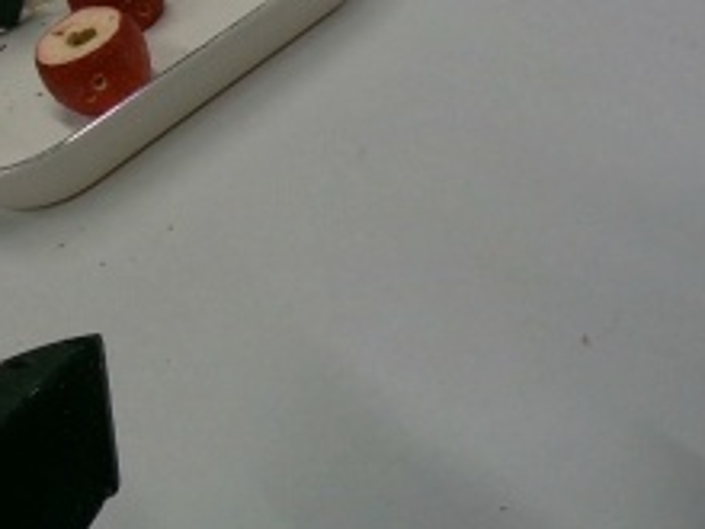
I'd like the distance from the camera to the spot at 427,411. 12.8 cm
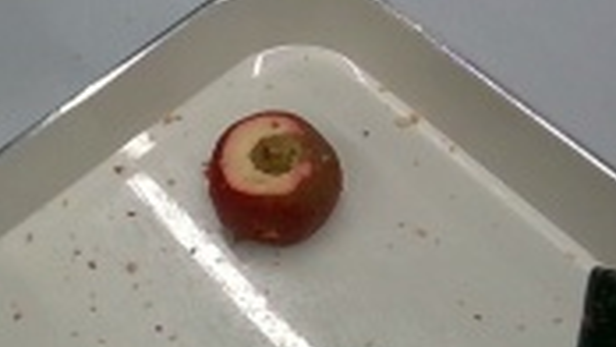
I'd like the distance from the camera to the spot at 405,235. 17.6 cm
